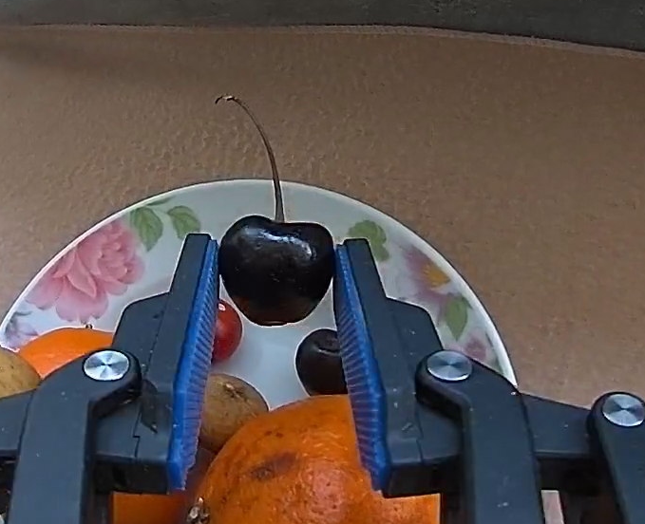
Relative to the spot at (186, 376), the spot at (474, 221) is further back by 11.7cm.
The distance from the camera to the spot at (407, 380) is 8.7cm.
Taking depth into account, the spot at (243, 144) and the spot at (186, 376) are 16.6cm apart.
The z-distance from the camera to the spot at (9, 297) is 23.8cm.
